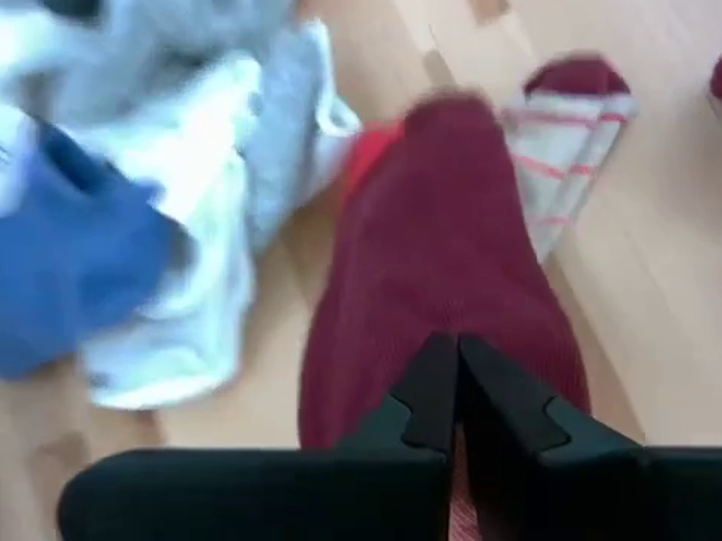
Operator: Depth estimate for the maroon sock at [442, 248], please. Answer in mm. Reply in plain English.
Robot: The camera is 131 millimeters from the maroon sock at [442, 248].
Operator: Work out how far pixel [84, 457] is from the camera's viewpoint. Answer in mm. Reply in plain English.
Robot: I'd estimate 246 millimeters.
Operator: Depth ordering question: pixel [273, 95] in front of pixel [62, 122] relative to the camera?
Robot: Yes
